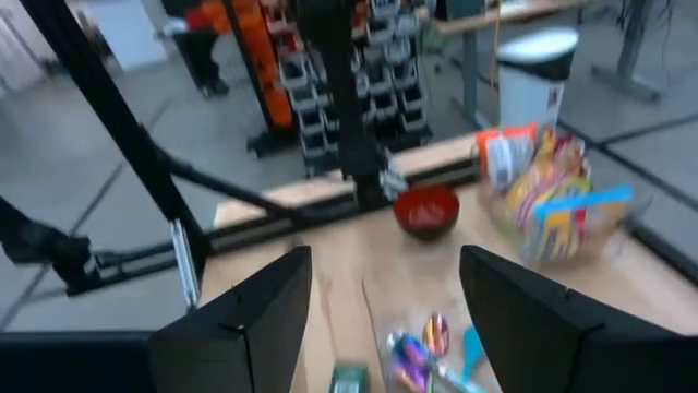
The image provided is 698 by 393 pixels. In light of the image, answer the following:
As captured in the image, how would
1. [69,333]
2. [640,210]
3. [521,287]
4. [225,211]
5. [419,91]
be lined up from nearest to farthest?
[69,333], [521,287], [640,210], [225,211], [419,91]

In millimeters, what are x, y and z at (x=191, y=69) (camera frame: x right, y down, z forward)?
(-1812, -1470, 3984)

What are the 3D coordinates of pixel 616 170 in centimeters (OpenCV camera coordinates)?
(144.2, -15.2, 189.6)

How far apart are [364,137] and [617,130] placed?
2277mm

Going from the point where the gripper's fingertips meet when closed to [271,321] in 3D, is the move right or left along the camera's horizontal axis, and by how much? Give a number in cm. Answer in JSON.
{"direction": "left", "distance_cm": 2.6}

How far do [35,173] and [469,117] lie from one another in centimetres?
397.0

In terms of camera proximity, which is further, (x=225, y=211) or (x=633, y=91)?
(x=633, y=91)

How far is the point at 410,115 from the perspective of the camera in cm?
233.4

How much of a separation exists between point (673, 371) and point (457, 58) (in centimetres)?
405.2

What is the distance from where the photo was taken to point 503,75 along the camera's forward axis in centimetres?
205.8

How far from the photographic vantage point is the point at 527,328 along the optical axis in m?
0.072

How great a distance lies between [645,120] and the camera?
2195mm

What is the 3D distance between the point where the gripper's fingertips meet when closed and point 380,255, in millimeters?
528

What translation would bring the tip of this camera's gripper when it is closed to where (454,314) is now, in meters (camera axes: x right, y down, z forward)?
(0.139, 0.149, 0.400)

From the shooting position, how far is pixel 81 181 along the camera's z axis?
3005mm

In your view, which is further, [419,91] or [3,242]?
[419,91]

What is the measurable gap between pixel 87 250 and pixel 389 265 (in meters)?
0.602

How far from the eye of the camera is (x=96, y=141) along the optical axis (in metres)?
3.716

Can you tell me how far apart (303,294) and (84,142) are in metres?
4.681

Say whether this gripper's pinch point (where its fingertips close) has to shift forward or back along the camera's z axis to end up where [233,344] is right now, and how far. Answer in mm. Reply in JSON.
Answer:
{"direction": "back", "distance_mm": 56}

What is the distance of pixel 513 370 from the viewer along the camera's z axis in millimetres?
77

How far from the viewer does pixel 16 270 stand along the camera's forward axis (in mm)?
2224

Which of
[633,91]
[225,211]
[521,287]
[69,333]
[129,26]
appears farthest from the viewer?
[129,26]

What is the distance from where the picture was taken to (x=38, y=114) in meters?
4.839

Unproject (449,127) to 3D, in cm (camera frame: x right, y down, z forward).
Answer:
(71.7, -51.9, 255.8)

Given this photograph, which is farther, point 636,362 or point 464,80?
point 464,80

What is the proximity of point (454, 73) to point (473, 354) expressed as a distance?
10.851ft
